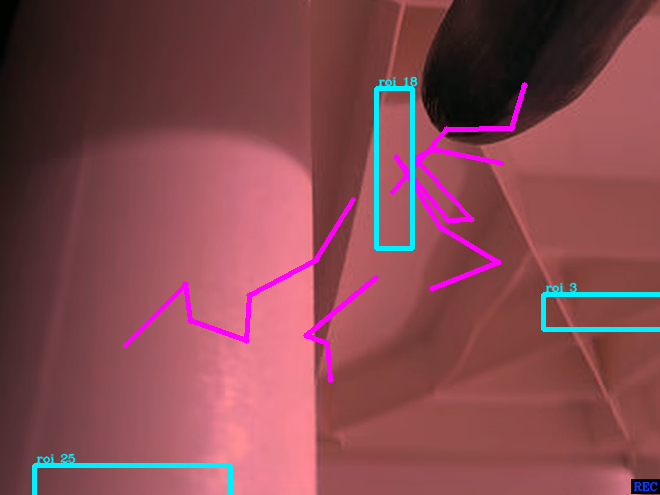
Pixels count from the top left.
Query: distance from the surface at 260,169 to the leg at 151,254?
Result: Looks like 1.3 cm.
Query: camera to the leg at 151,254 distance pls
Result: 5.9 cm, roughly.
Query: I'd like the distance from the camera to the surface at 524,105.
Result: 7.7 cm, roughly.
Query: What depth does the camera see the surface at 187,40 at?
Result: Roughly 6.5 cm from the viewpoint.
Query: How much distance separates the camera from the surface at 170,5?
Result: 6.6 cm from the camera.
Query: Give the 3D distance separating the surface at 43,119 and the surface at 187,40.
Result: My estimate is 1.5 cm.
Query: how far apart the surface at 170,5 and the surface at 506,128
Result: Approximately 4.2 cm.
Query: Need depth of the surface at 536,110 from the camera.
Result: Approximately 7.9 cm.
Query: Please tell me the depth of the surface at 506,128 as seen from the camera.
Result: 8.4 cm or so.
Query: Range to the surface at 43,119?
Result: That's 6.3 cm.
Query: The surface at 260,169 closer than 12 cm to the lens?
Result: Yes
